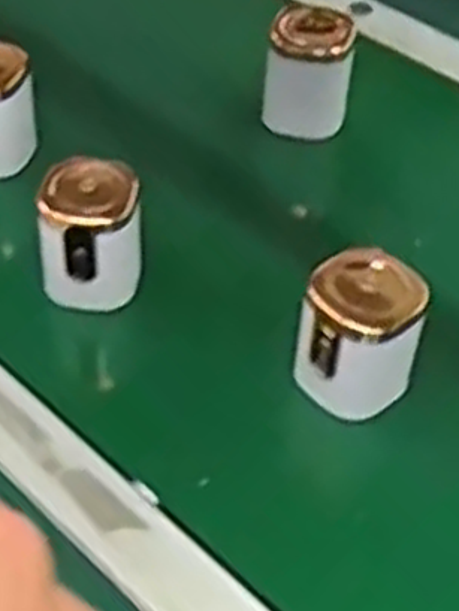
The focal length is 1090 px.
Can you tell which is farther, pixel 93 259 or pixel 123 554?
pixel 93 259

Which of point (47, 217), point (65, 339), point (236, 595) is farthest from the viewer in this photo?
point (65, 339)

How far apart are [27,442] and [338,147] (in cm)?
34.7

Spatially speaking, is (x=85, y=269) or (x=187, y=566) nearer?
(x=187, y=566)

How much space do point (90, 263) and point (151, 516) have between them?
0.146 metres

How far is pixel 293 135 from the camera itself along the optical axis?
0.760m

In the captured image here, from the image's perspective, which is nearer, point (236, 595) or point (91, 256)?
point (236, 595)

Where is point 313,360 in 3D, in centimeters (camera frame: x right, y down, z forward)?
(4.3, 2.9, 58.2)

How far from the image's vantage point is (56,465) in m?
0.567

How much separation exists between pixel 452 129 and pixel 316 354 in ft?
0.951

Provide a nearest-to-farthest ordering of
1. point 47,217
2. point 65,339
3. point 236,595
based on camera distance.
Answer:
point 236,595
point 47,217
point 65,339

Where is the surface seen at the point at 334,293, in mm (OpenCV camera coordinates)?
(52, -6, 561)

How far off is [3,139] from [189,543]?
1.003ft

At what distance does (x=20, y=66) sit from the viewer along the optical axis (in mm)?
689

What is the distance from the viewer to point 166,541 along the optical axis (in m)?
0.536

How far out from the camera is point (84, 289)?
0.627 metres

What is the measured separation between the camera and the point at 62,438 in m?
0.578

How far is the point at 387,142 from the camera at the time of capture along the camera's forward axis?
80.0 cm

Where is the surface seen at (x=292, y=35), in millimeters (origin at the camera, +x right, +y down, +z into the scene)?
(41, -179, 727)

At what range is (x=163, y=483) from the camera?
0.769 m

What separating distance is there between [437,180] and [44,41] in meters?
0.316

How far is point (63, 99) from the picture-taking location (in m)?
0.797
